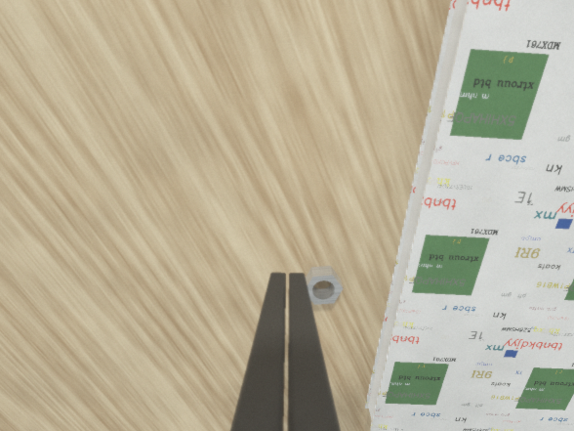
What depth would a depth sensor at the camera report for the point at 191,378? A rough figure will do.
It's roughly 0.20 m from the lens.
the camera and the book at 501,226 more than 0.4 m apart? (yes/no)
No
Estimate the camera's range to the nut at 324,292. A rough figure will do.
Somewhere near 0.18 m.
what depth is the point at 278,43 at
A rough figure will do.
Maybe 0.13 m.
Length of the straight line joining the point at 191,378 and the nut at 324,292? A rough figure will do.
0.09 m or so.
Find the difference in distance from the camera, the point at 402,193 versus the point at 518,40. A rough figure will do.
0.04 m farther.
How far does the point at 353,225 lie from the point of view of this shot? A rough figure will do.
I'd estimate 0.16 m.
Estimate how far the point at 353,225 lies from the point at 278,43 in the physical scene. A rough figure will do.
0.08 m
